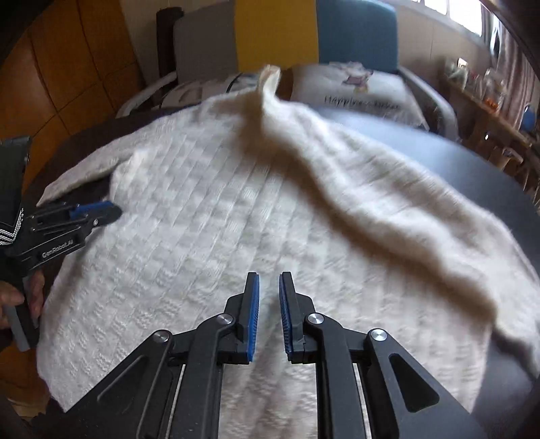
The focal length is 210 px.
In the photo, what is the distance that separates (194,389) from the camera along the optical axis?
43mm

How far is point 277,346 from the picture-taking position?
0.107 meters

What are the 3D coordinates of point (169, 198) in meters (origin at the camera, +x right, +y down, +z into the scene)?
(-0.094, -0.026, 0.186)

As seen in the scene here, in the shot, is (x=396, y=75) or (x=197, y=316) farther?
(x=396, y=75)

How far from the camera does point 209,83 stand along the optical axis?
0.689m

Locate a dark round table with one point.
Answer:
(472, 175)

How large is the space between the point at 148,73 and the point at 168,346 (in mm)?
1721

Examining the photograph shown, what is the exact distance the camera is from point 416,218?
0.434 feet

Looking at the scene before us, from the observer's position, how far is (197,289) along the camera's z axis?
13.2 cm

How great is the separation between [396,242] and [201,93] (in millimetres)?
823

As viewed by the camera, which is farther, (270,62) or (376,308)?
(270,62)

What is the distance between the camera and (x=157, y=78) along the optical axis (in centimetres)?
107.0

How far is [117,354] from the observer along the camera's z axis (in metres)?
0.101

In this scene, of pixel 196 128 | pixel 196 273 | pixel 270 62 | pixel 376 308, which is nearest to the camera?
pixel 376 308

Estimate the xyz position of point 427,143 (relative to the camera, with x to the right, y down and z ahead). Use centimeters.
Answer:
(24.7, -12.5, 22.8)

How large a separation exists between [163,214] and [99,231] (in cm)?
8.6

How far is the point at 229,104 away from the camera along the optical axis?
28.0cm

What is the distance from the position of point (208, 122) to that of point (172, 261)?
0.701 feet
